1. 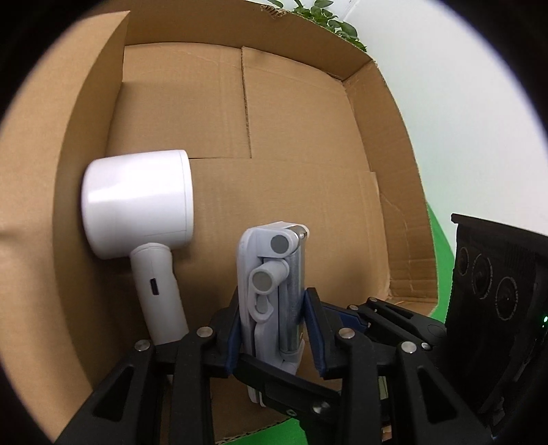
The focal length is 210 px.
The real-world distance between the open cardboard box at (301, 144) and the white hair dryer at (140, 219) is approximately 18.2 centimetres.
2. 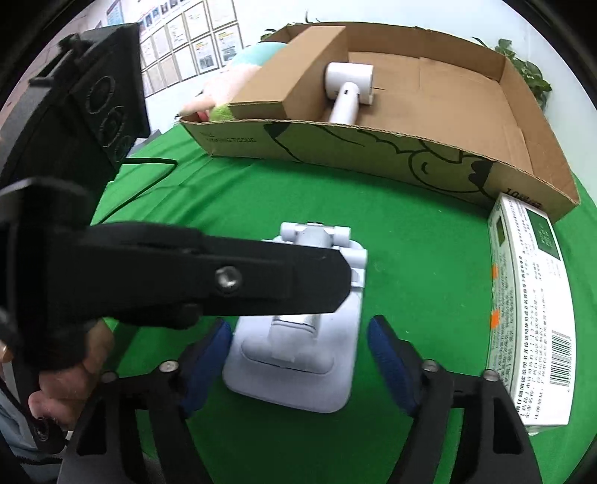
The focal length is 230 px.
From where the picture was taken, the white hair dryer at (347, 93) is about 21.6 centimetres away.
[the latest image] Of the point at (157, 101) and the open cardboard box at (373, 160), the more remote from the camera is the point at (157, 101).
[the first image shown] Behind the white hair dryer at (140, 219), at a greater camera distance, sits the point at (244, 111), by 9.4 centimetres.
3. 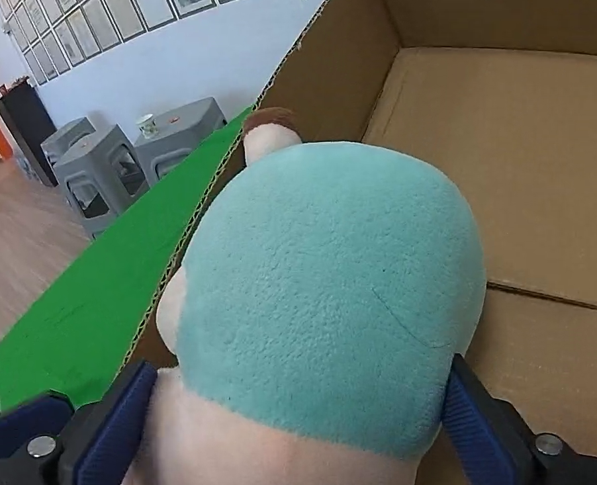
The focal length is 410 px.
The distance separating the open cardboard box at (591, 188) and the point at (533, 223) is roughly 3.5 centimetres.
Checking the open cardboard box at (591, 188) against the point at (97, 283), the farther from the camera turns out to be the point at (97, 283).
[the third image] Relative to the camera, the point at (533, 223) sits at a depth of 15.0 centimetres.
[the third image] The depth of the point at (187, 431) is 8.8 centimetres.
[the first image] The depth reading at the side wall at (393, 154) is 24.1 centimetres.
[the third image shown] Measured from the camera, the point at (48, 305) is 42.4 centimetres away.
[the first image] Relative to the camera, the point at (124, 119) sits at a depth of 12.4 centimetres.
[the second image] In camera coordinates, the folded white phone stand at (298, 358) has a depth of 10.5 centimetres.
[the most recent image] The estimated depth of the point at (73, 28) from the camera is 199.9 centimetres.
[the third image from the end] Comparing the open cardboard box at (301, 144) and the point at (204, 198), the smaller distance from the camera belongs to the point at (204, 198).
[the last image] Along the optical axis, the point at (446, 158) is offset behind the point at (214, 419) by 9.8 centimetres.
